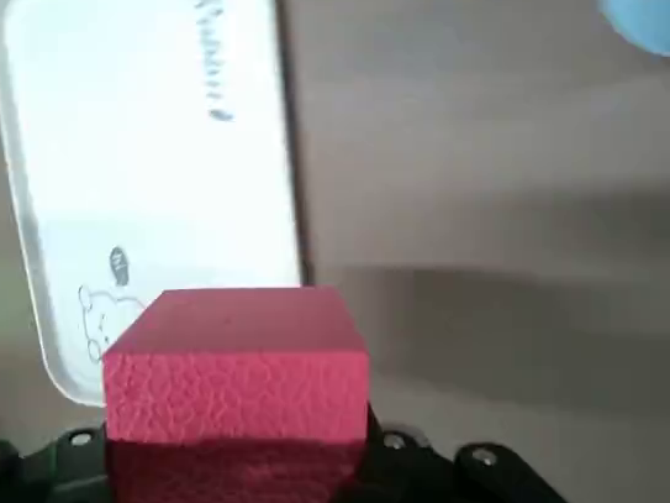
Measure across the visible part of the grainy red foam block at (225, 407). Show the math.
Real size ≈ 5.9 cm
Opposite edges: (106, 407), (365, 407)
Size in pixels = 365 - 106 = 259 px
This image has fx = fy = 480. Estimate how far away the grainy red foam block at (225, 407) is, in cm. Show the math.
Depth = focal length · real size / size in pixels = 480 · 5.9 / 259 = 10.9 cm
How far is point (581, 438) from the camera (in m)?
0.236
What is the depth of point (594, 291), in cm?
22.3
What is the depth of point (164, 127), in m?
0.300
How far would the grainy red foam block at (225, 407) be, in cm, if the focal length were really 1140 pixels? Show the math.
Depth = focal length · real size / size in pixels = 1140 · 5.9 / 259 = 26.0 cm
